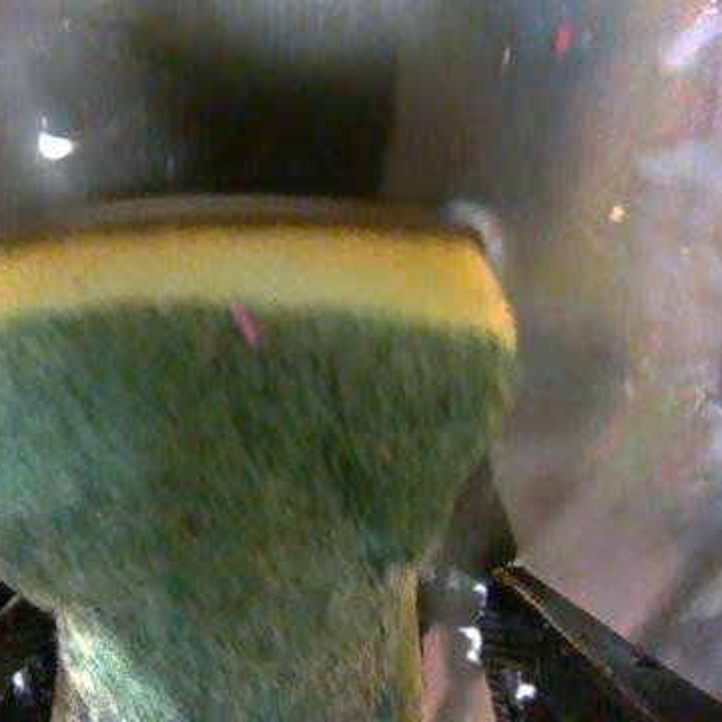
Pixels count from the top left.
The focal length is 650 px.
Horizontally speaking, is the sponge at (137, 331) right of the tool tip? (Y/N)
N.
